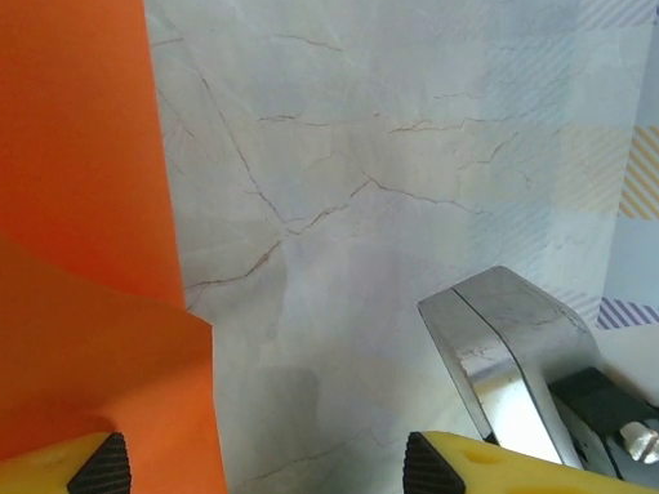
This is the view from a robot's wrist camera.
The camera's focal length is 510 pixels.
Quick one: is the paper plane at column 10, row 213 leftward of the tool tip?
yep
